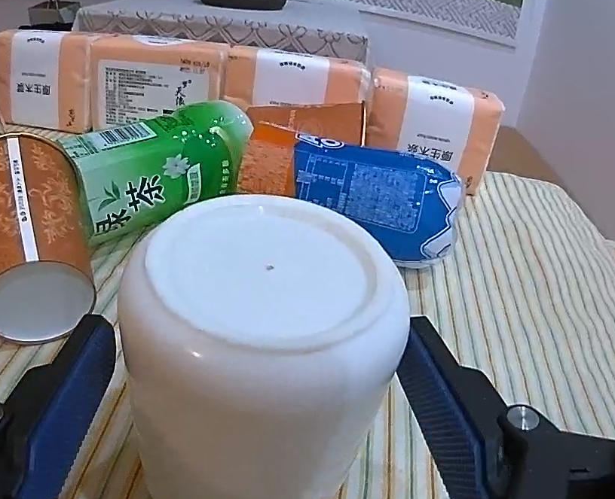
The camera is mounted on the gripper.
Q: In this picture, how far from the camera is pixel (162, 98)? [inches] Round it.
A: 14
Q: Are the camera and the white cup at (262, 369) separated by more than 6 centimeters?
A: Yes
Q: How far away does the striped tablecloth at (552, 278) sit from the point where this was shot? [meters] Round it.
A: 0.30
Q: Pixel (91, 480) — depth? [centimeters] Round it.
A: 14
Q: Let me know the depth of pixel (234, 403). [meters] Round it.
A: 0.09
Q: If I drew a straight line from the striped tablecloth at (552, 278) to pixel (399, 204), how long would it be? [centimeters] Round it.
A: 14
